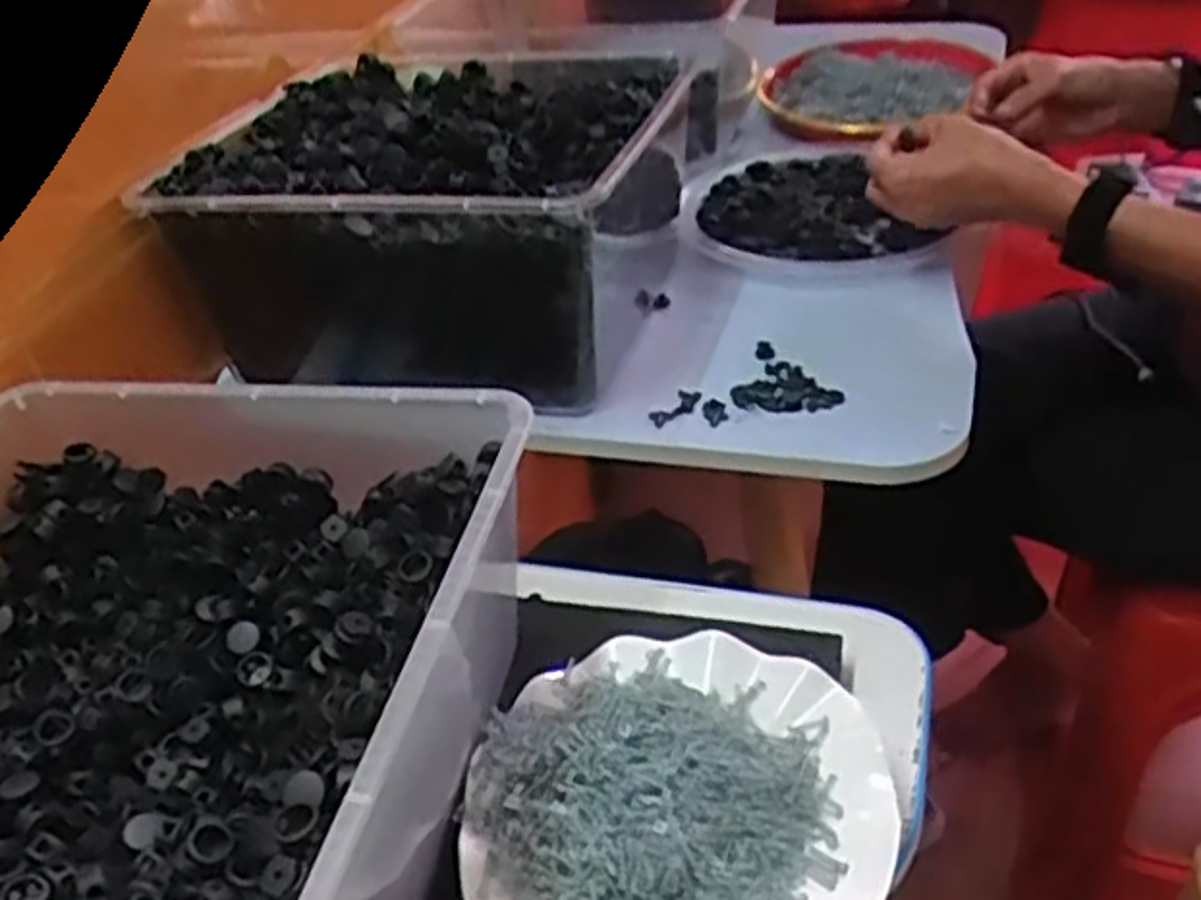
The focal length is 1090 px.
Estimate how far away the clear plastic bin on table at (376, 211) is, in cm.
74.4
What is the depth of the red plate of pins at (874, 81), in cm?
104.2
